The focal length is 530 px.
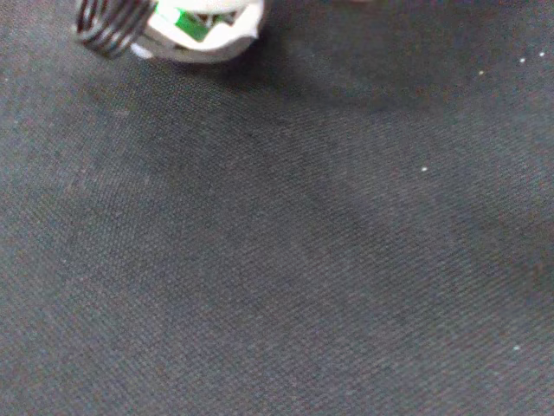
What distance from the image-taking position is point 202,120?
112 millimetres

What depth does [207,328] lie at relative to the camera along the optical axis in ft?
0.294

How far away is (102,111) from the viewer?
0.369ft

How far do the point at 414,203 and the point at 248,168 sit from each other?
33mm

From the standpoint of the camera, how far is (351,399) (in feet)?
0.276

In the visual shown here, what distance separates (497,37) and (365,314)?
76mm

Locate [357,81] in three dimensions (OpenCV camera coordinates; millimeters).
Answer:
(17, -28, 117)

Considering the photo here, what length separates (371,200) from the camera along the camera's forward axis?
0.335 feet

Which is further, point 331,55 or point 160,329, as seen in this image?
point 331,55

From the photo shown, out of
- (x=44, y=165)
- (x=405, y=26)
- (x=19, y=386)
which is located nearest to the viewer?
(x=19, y=386)

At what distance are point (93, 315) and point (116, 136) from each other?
0.038 metres

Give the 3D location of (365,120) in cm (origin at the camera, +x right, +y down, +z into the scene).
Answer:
(1.8, -1.9, 11.2)

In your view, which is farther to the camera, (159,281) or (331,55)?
(331,55)

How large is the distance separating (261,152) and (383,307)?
39 millimetres

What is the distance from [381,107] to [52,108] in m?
0.070

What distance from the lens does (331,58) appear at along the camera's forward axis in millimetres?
121

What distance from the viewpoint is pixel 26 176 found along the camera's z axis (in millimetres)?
104

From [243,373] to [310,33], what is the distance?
0.079 metres

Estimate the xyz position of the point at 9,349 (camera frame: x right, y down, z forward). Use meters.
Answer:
(-0.044, 0.023, 0.088)

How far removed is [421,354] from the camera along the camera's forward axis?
8.8 cm

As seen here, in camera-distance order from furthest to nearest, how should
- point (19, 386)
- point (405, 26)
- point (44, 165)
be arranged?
point (405, 26) > point (44, 165) > point (19, 386)

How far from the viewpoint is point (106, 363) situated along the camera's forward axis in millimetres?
86
